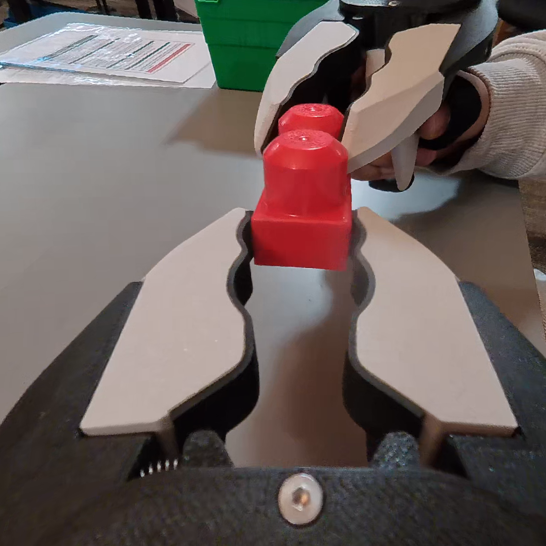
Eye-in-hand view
camera range to the spot at pixel column 441, row 246 (cm) = 25
estimated depth of the spot at pixel column 61, row 529 (cm) = 5
camera depth of the spot at pixel column 298, row 497 (cm) = 6
distance from camera to the spot at pixel column 384, row 390 (cm) = 7
more distant of the spot at pixel column 425, row 312 / the spot at pixel column 131, row 228 = spot at pixel column 131, row 228
the spot at pixel column 513, row 171 distance from viewpoint (cm) = 27
estimated 3D distance, the spot at pixel column 513, row 171 to the spot at pixel column 425, row 312 (cm) = 25
